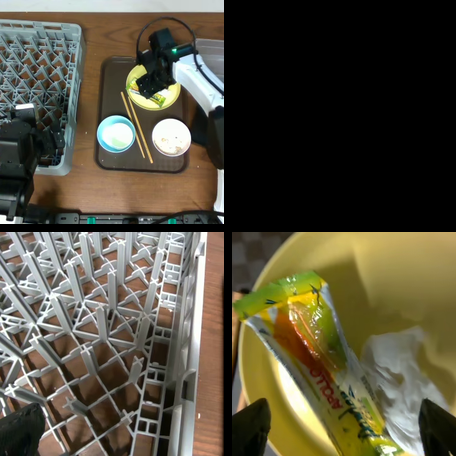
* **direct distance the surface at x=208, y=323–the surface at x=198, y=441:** 0.18 m
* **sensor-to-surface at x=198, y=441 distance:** 0.25 m
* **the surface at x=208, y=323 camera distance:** 0.32 m
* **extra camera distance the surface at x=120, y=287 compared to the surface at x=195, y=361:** 0.15 m
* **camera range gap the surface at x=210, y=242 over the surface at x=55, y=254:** 0.08 m
